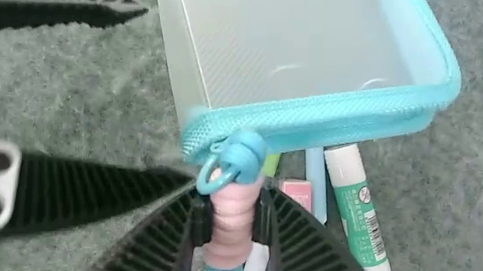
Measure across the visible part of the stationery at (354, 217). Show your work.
Actual size: about 1.9 cm
Opposite edges: (342, 221), (375, 212)
Size in pixels = sqrt((375 - 342)^2 + (221 - 212)^2) = 34 px
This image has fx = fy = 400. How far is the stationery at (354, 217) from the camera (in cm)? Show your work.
Distance = focal length * actual size / size in pixels = 400 * 1.9 / 34 = 22.4 cm
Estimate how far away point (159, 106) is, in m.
0.229
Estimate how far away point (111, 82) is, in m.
0.226
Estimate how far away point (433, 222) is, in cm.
24.8
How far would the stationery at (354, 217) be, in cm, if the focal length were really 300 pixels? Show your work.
Distance = focal length * actual size / size in pixels = 300 * 1.9 / 34 = 16.8 cm
